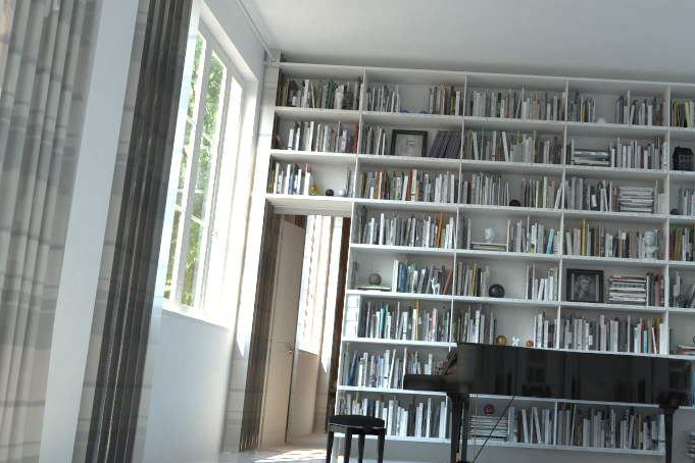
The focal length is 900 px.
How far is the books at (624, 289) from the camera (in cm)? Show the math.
Edges: (608, 289), (644, 289)
True size ≈ 29.3 cm
Size in the image = 644 - 608 = 36 px
Depth = focal length * true size / size in the image = 900 * 29.3 / 36 = 732.5 cm
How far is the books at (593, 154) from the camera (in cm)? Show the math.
Edges: (573, 154), (609, 155)
True size ≈ 29.6 cm
Size in the image = sqrt((609 - 573)^2 + (155 - 154)^2) = 36 px
Depth = focal length * true size / size in the image = 900 * 29.6 / 36 = 740.0 cm
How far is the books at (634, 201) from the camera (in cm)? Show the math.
Edges: (619, 202), (653, 200)
True size ≈ 27.8 cm
Size in the image = sqrt((653 - 619)^2 + (202 - 200)^2) = 34 px
Depth = focal length * true size / size in the image = 900 * 27.8 / 34 = 735.9 cm
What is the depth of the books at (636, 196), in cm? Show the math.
Edges: (619, 196), (653, 196)
True size ≈ 27.6 cm
Size in the image = 653 - 619 = 34 px
Depth = focal length * true size / size in the image = 900 * 27.6 / 34 = 730.6 cm
